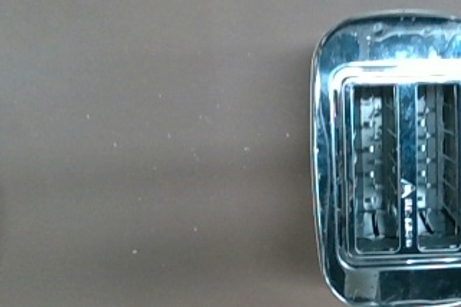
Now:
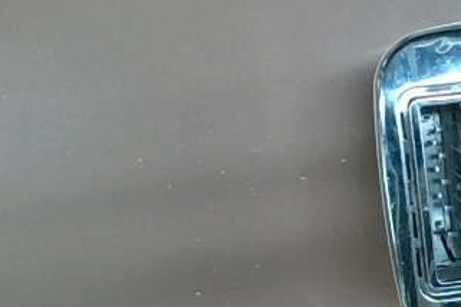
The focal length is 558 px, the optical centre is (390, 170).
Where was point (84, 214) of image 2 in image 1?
[26, 164]
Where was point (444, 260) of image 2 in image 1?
[368, 234]
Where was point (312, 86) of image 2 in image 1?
[263, 61]
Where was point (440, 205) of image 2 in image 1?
[371, 184]
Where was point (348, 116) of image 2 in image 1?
[295, 93]
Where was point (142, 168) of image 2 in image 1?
[89, 124]
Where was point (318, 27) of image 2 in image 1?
[273, 5]
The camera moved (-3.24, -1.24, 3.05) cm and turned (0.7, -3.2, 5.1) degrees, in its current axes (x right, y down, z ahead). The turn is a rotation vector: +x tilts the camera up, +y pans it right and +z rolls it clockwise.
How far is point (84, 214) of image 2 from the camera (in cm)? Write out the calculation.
Match in image 1: (26, 164)
Lens distortion: too large to triangulate
Depth by eye ~ 60.0 cm
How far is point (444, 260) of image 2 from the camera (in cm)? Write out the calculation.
Match in image 1: (368, 234)
Lens distortion: small
Without the rotation = (368, 234) rotated by (-0.7, 3.2, -5.1) degrees = (405, 241)
Disparity in x = 405 - 444 = -39 px
Pixels from centre = 405 - 390 = 15 px
Depth = (focal length * move right - pixels from centre * move ahead) / disparity = (558 * (-3.24) - 15 * 3.05) / (-39) = (-1807.92 - 45.75) / (-39) = -1853.67 / (-39) = 47.5 cm
